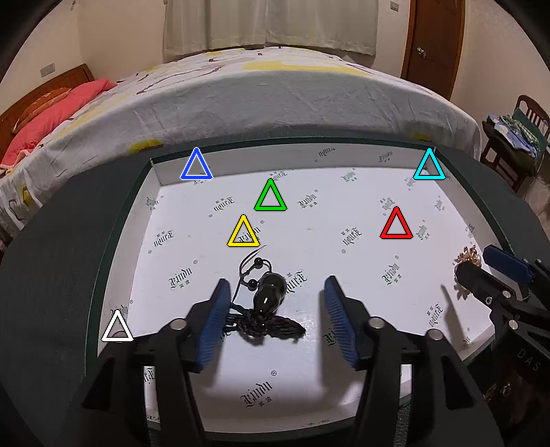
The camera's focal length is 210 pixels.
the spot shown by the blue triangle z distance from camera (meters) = 0.188
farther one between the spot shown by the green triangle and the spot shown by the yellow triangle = spot shown by the green triangle
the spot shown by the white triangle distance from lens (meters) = 0.100
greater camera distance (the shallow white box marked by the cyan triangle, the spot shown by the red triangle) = shallow white box marked by the cyan triangle
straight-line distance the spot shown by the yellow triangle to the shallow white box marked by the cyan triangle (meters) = 0.243
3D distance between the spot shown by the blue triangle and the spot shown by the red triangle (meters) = 0.195
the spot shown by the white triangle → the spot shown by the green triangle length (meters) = 0.163
